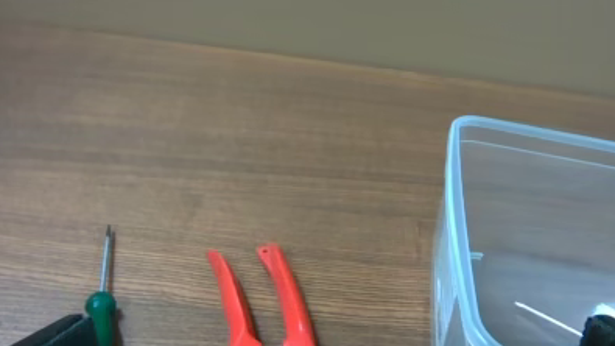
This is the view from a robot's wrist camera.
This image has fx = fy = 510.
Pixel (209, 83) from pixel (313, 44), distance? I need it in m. 0.143 m
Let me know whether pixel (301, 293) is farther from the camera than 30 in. No
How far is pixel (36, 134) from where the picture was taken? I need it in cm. 43.2 cm
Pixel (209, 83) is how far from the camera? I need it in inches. 21.1 in
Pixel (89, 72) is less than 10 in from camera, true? No
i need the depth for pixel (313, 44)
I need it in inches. 23.8 in
